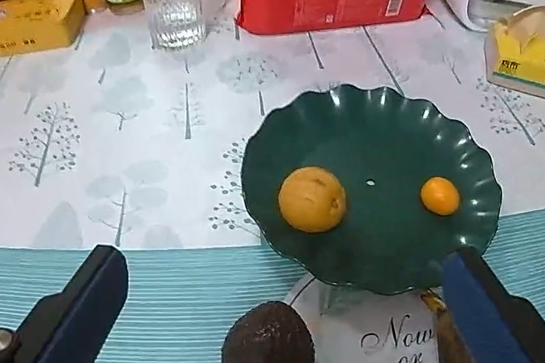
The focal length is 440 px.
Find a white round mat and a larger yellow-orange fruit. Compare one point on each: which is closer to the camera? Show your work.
White round mat: at (354, 350), depth ≈ 29.4 cm
Larger yellow-orange fruit: at (313, 198), depth ≈ 33.2 cm
Depths: 29.4 < 33.2
Closer: white round mat
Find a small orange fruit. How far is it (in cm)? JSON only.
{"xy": [439, 197], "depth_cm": 36.3}
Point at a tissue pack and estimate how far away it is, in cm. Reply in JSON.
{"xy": [539, 62], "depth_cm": 48.6}
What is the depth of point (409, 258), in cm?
34.3
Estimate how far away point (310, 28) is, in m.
0.596
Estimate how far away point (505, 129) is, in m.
0.469
